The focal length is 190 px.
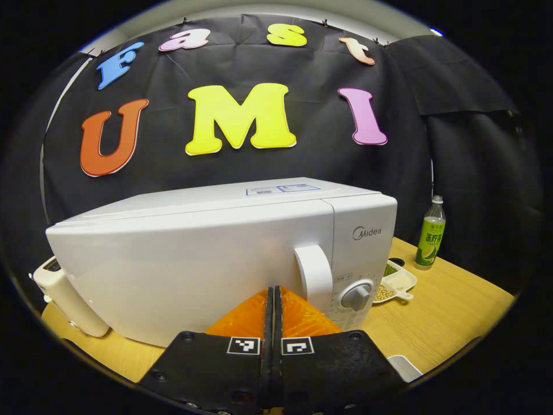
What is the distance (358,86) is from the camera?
591 millimetres

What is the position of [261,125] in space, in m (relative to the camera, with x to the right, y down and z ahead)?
(-0.049, -0.314, 0.563)

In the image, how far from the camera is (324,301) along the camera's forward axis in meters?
0.126

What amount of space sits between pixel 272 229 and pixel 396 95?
96.2 centimetres

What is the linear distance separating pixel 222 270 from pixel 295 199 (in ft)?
0.297

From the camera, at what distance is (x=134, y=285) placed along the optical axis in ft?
0.379

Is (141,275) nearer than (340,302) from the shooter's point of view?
Yes

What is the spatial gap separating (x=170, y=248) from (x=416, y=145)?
3.214 feet

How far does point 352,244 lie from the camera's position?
14.8 centimetres

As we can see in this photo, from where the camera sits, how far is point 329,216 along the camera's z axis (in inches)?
5.39

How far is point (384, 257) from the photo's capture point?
0.164 meters

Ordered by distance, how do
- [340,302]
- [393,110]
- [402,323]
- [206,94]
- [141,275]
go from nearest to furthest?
[141,275] < [340,302] < [402,323] < [206,94] < [393,110]

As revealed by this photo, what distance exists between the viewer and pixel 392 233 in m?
0.157

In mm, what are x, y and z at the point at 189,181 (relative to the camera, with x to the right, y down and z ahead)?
(-274, -93, 533)

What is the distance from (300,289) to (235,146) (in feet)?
1.743

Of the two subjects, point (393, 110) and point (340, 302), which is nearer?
point (340, 302)

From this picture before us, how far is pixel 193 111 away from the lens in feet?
1.609

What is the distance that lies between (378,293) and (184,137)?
2.317 feet

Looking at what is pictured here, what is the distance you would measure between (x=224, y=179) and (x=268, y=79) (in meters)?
0.465

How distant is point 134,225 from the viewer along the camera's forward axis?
0.111m

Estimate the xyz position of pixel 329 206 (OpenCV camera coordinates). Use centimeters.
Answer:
(4.2, -0.1, 14.0)

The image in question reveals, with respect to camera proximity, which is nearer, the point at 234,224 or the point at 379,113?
the point at 234,224

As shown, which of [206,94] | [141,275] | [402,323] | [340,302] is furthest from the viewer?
[206,94]
